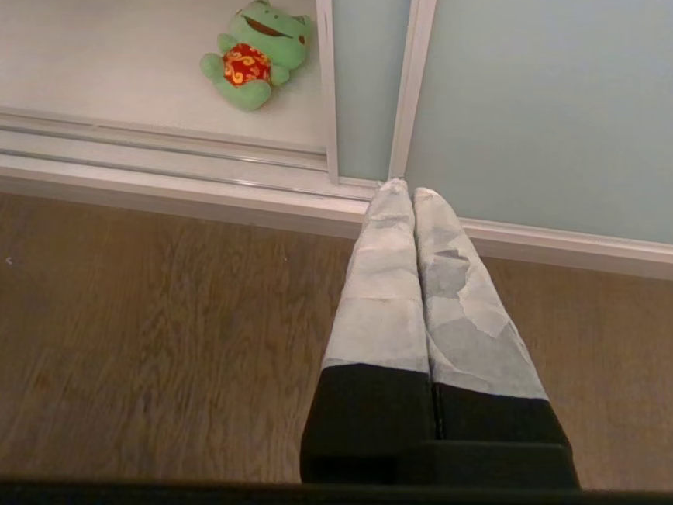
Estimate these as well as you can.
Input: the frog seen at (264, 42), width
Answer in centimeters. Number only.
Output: 15.9
